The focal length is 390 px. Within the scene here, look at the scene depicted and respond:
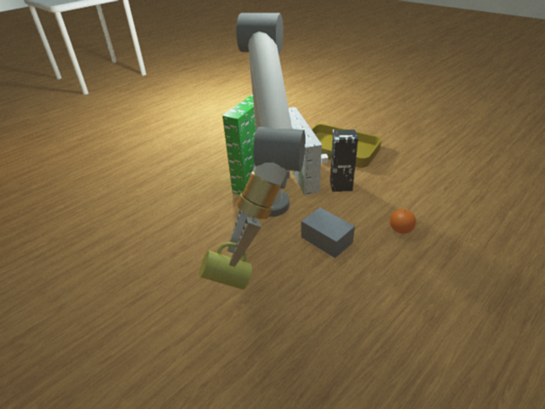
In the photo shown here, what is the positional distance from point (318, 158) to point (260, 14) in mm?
514

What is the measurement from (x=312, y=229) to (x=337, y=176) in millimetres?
286

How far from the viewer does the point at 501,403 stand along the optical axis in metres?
0.811

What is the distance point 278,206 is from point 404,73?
1.449 m

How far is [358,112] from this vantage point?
1903 millimetres

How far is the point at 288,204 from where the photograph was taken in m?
1.321

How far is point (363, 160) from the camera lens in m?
1.501

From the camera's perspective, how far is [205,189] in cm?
145.0

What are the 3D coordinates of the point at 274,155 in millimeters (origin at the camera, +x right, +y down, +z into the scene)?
(4, -102, 814)

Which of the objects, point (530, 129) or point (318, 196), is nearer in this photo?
point (318, 196)

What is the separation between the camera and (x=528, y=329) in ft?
3.093

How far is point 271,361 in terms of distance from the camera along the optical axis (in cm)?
90.5

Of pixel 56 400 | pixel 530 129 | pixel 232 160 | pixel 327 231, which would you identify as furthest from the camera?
pixel 530 129

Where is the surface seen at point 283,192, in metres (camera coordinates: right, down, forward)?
(0.037, -0.043, 1.359)

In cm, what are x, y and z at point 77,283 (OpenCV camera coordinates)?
(-55.9, 22.6, 111.7)

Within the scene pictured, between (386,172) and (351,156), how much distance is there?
247mm

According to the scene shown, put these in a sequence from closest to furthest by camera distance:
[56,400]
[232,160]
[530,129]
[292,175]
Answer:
1. [56,400]
2. [232,160]
3. [292,175]
4. [530,129]

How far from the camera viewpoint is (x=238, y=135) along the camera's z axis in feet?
4.102

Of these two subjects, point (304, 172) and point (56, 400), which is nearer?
point (56, 400)

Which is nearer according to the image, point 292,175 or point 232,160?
point 232,160

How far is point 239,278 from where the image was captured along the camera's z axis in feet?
2.992

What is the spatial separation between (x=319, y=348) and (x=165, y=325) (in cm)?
39.3

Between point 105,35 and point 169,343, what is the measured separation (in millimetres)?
2302
